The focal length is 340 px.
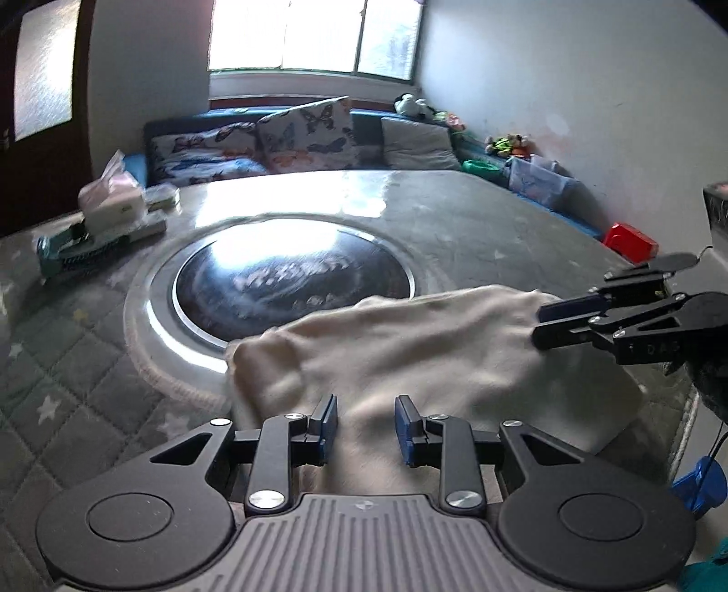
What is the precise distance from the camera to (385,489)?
0.132 m

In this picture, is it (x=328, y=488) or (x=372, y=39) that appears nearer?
(x=328, y=488)

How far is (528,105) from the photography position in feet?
6.310

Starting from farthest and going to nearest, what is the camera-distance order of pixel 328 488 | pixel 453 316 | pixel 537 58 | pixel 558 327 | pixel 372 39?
pixel 372 39 > pixel 537 58 > pixel 453 316 > pixel 558 327 > pixel 328 488

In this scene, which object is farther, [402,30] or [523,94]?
[402,30]

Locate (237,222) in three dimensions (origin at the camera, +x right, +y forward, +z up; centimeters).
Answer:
(-16.4, 39.9, 12.6)

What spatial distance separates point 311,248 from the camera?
0.361 metres

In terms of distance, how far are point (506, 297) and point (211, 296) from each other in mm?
248

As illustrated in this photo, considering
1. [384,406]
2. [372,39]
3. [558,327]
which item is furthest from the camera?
[372,39]

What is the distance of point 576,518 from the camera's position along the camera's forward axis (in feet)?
0.158

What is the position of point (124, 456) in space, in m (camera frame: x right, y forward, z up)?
(-0.135, 0.142, -0.076)

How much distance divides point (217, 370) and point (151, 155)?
1852mm

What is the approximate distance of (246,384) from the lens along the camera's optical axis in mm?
179

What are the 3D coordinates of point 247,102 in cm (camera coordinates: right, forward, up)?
(-81.7, 188.7, 150.8)

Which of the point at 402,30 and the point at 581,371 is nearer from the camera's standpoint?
the point at 581,371

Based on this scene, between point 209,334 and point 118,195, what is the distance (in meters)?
0.273

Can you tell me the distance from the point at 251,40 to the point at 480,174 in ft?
6.951

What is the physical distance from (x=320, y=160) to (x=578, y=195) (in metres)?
1.725

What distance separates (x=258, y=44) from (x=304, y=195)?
102.99 inches

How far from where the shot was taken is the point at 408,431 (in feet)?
0.350

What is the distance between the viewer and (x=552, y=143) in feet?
6.188

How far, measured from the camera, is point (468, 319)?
0.233 m

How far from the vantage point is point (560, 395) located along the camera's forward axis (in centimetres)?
18.7
